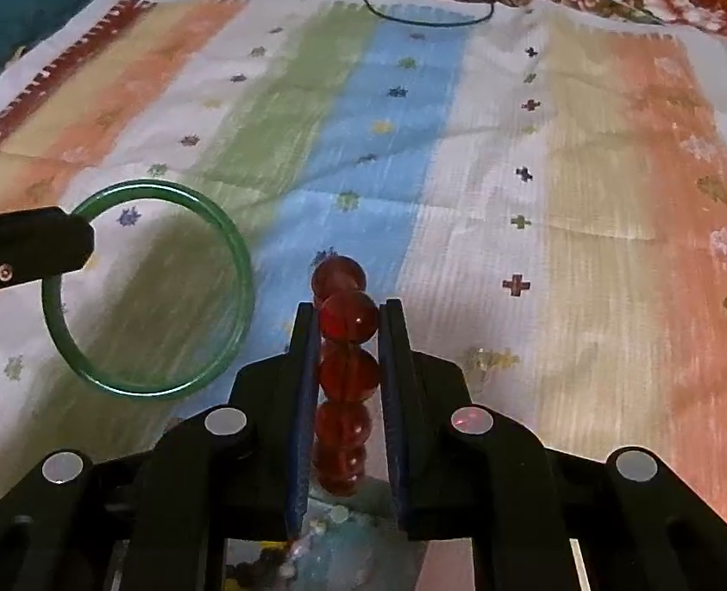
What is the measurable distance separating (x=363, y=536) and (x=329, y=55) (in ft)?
1.702

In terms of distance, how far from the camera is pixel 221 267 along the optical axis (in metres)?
0.403

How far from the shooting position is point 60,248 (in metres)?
0.145

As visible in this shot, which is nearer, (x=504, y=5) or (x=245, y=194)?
(x=245, y=194)

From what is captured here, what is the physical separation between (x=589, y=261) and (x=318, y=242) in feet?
0.684

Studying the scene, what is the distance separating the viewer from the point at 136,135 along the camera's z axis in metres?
0.514

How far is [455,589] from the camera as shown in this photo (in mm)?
250

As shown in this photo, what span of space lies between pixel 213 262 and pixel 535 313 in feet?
0.797

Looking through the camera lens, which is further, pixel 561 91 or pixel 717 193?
pixel 561 91

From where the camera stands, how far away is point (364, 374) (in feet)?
0.408

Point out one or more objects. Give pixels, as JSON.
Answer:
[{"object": "red bead bracelet", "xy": [347, 374]}]

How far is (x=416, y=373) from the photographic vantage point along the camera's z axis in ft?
0.325

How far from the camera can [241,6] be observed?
689mm

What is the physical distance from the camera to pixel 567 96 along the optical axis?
1.650ft

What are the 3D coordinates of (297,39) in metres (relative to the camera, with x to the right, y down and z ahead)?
(-0.085, -0.321, 0.611)

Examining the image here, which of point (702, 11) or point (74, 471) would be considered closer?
point (74, 471)

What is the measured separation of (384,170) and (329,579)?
328mm

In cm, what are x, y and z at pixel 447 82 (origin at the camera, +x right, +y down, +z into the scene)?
(9.1, -22.6, 53.1)
